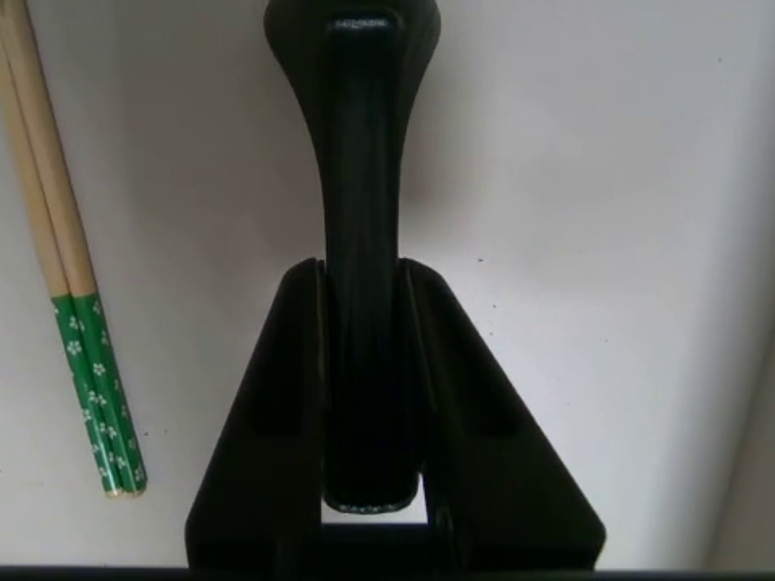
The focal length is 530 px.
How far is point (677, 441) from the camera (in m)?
0.191
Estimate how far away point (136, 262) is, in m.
0.171
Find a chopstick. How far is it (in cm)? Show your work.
Position in the image: (100, 363)
Edges: (37, 252), (84, 240)
Size in the image = √((84 - 37)² + (252 - 240)²) = 49 px
Real size ≈ 1.5 cm
Depth = focal length · real size / size in the image = 530 · 1.5 / 49 = 16.2 cm
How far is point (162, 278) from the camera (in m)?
0.172
